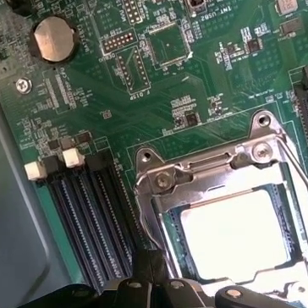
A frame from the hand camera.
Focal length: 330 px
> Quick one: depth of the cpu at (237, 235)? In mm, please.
157 mm
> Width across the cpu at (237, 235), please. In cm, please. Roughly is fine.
4 cm
